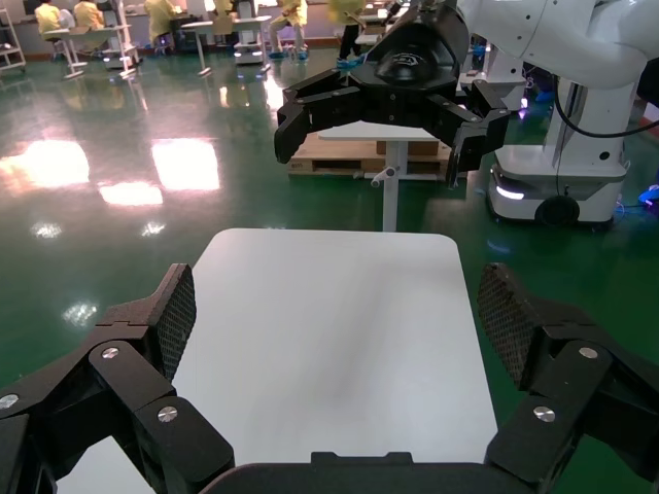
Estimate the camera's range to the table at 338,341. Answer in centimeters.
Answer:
Roughly 75.5cm.
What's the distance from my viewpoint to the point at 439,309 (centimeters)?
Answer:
Roughly 83.6cm.
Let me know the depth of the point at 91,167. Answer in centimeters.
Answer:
Roughly 296.6cm.
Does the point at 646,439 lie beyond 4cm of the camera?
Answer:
Yes.
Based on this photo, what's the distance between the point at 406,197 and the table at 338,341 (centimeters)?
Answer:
Roughly 169.6cm.
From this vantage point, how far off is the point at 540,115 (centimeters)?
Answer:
Roughly 352.8cm.
